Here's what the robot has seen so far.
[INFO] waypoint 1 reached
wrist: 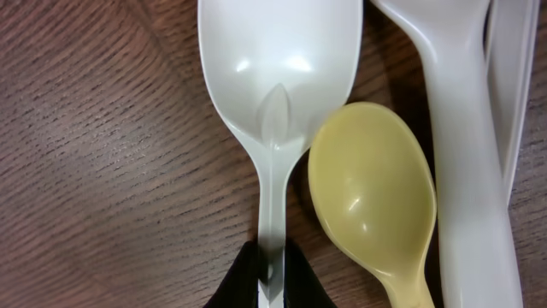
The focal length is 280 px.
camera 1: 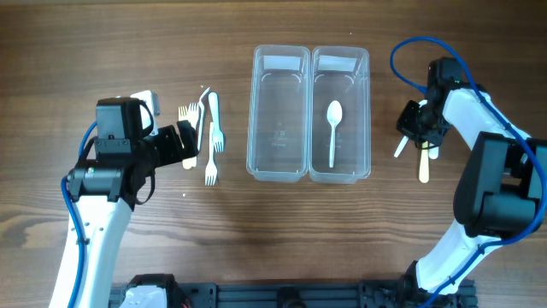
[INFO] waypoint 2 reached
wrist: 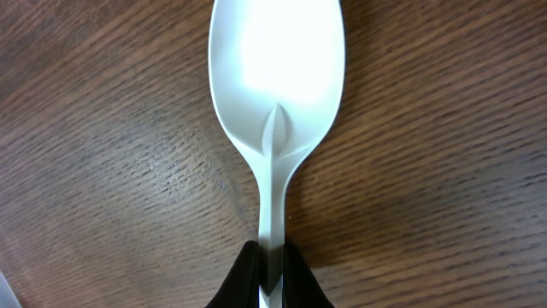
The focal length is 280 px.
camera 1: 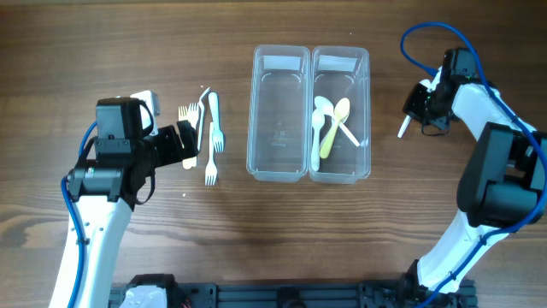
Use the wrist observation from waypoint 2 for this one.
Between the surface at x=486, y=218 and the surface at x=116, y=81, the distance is thirteen centimetres.
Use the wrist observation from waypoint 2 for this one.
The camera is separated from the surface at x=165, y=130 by ten centimetres.
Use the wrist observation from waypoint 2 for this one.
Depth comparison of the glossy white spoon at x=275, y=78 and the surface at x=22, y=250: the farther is the surface at x=22, y=250.
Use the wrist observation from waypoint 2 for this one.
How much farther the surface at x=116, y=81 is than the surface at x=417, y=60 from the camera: two centimetres.
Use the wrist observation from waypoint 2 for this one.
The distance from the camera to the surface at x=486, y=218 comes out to eight centimetres.
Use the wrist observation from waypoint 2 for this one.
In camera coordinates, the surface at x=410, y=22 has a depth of eight centimetres.
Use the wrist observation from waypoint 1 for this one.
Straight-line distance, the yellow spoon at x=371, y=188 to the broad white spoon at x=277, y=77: four centimetres.
